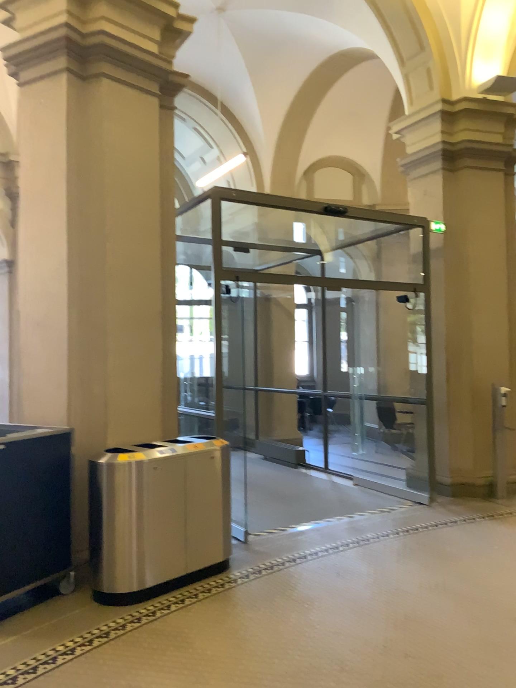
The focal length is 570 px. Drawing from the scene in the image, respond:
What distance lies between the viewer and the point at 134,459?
13.1 feet

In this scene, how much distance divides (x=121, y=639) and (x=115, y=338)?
2.19m

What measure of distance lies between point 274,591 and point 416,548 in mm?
1544

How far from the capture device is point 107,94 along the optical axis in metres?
4.73

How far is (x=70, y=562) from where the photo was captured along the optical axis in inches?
166

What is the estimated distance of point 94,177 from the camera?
14.9 feet

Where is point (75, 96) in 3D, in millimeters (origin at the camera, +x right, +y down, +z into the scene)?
(-1456, -1922, 4594)

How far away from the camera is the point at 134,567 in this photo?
3957 mm

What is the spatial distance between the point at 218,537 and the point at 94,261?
94.5 inches

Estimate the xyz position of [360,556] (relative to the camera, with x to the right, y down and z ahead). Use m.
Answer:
(0.85, 1.81, 4.73)

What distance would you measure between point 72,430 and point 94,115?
2.51 metres

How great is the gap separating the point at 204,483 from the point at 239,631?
1.19 m

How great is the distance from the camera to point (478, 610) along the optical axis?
3.74 meters

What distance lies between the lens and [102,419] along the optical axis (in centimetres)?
450

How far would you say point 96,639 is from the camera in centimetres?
342

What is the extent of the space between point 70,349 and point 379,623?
2914 millimetres

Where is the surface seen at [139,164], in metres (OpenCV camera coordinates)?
(-0.99, -1.46, 4.84)

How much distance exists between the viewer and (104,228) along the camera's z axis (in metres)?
4.57
